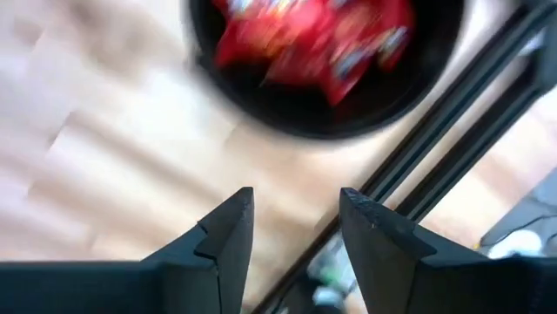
From the wrist camera view, how far is the black cup from the fingertips? No need to be exact.

90 mm

Tell me the along-axis distance from the gripper's tips to the red candy wrapper at <319, 38>. No need to be exact.

104 mm

How far laterally do the gripper fingers have to travel to be aligned with the red candy wrapper at <319, 38>? No need to be exact.

right: 17 mm

